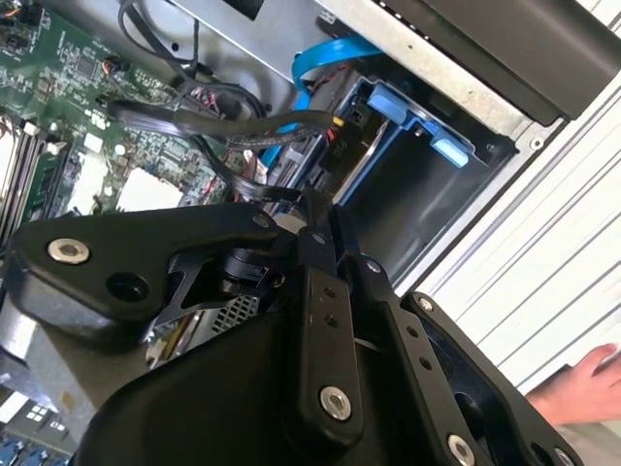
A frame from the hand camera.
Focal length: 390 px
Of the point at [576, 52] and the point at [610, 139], the point at [610, 139] is lower.
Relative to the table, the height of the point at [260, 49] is 9.1 cm.
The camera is 31.4 cm above the table.
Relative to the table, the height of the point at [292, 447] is 27.4 cm.
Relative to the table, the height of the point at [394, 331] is 24.0 cm.
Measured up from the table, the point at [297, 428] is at 27.3 cm.
